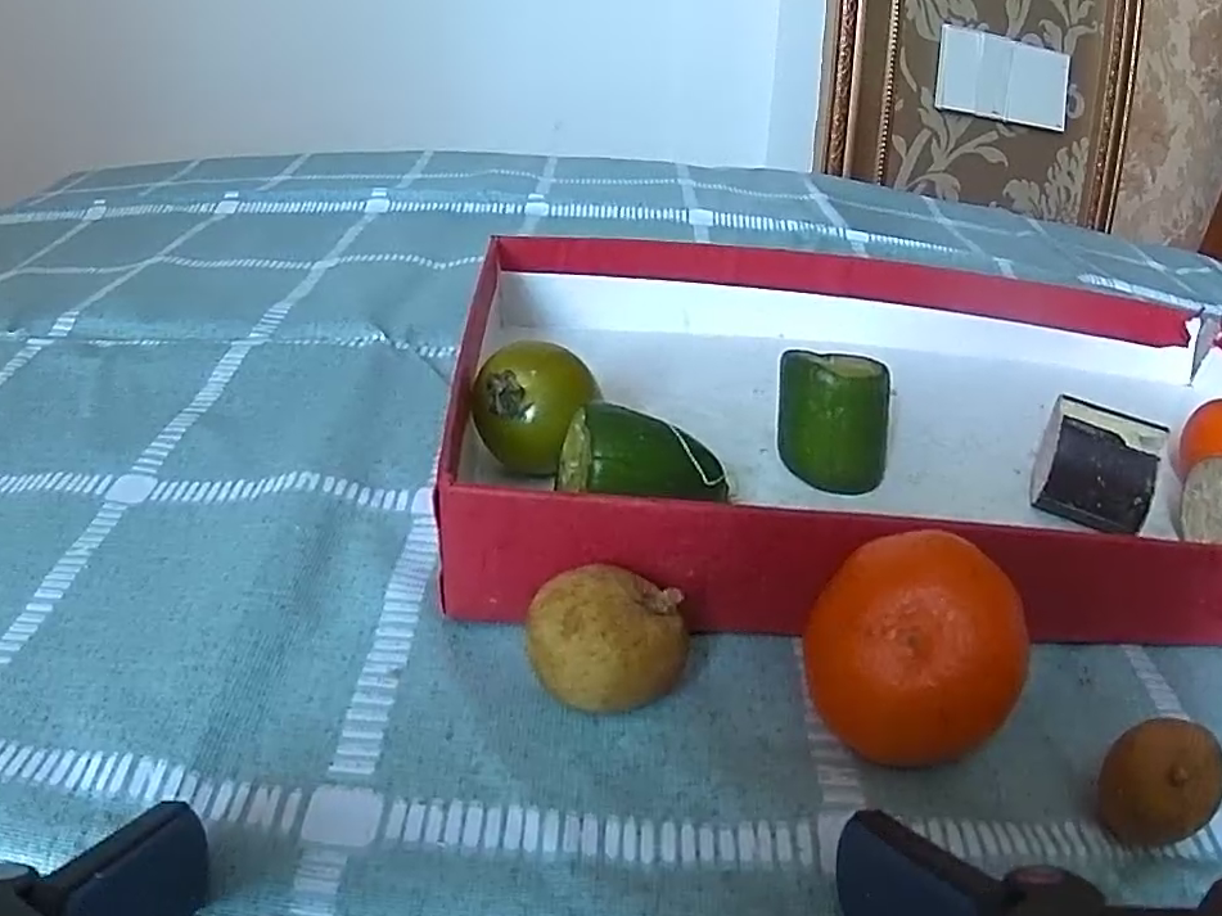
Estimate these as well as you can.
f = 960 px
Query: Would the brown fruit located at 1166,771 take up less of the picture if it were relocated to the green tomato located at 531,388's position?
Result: yes
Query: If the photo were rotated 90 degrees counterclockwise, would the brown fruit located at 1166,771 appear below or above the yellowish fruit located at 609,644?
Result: above
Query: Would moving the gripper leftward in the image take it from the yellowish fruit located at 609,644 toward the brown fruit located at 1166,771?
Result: no
